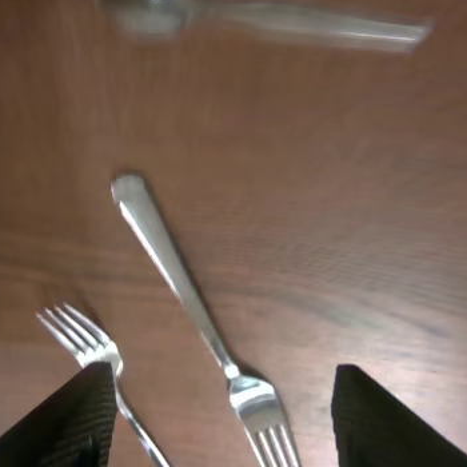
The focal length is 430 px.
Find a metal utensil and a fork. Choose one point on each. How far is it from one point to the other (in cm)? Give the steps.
Metal utensil: at (152, 11), depth ≈ 19.3 cm
Fork: at (254, 399), depth ≈ 24.3 cm
Difference across the image ≈ 20.0 cm
Depth difference = 24.3 − 19.3 = 5.0 cm
Straight-line distance = √(difference across the image² + depth difference²) = √(20.0² + 5.0²) = 20.6 cm
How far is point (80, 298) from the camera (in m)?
0.236
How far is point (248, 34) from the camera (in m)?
0.192
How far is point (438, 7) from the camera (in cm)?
18.2
